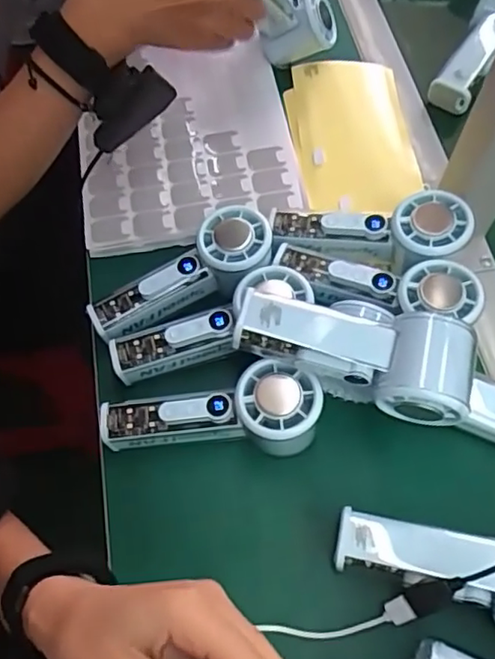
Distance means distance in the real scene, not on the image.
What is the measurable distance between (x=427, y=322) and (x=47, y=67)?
0.319 meters

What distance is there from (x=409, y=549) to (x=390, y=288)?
182mm

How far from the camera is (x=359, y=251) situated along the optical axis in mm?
488

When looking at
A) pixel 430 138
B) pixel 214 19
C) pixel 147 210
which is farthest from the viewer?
pixel 430 138

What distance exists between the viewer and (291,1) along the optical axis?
1.782ft

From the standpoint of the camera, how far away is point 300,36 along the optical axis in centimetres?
58.2

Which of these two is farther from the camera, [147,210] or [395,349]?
[147,210]

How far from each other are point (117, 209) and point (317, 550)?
1.079 ft

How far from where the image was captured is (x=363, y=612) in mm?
387

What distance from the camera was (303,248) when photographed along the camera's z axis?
1.581 feet

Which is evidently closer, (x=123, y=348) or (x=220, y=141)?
(x=123, y=348)

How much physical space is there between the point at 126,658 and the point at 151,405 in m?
0.195

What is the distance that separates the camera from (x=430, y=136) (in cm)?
61.3

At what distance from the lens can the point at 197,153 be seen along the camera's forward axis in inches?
21.80

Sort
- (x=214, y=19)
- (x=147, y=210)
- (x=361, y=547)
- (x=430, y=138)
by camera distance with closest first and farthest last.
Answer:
(x=361, y=547), (x=214, y=19), (x=147, y=210), (x=430, y=138)

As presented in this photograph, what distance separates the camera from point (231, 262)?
1.471ft

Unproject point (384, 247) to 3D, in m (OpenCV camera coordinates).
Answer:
(0.106, -0.065, 0.476)

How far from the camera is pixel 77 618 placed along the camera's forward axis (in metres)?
0.262

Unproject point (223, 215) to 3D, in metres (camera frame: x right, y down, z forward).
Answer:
(-0.020, -0.090, 0.465)

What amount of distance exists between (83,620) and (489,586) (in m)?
0.240

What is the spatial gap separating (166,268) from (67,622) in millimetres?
263

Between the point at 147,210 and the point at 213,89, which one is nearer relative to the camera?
the point at 147,210

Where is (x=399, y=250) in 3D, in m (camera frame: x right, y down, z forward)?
(0.117, -0.062, 0.472)
